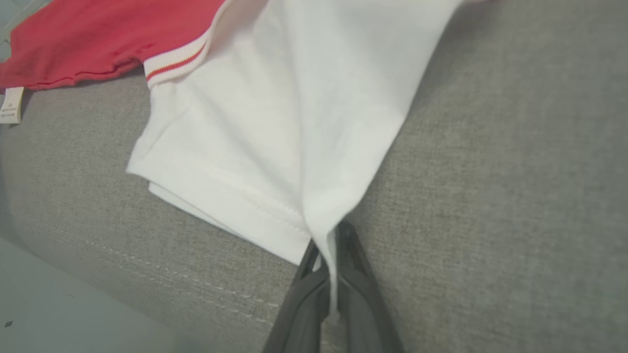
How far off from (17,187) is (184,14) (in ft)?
0.567

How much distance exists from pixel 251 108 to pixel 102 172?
0.321 feet

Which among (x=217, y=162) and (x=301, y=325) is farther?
(x=217, y=162)

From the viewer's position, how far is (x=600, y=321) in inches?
1.93

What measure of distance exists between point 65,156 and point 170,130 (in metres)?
0.109

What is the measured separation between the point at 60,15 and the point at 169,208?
221mm

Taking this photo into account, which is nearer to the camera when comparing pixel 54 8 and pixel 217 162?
pixel 217 162

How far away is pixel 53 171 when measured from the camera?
0.597 feet

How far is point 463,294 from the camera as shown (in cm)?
6.1

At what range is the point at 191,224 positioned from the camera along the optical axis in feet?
0.376

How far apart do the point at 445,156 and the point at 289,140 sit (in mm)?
51

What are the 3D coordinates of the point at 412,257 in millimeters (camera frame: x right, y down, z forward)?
(24, 20, 69)

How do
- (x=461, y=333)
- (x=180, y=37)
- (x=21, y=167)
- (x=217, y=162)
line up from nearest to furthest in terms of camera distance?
(x=461, y=333)
(x=217, y=162)
(x=180, y=37)
(x=21, y=167)

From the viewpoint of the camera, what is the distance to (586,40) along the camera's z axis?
6.4cm

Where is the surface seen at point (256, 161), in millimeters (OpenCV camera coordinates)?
(-20, -5, 103)

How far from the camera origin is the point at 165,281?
11.3cm

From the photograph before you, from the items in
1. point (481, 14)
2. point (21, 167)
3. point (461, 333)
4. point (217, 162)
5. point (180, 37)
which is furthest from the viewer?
point (21, 167)

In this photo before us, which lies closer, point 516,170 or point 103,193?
point 516,170

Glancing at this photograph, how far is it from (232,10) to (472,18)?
93 millimetres

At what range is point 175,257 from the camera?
0.114m

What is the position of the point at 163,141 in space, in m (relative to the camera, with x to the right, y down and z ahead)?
(-0.062, -0.014, 0.122)

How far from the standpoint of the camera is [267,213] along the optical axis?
0.317ft

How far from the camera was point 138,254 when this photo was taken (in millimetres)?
123
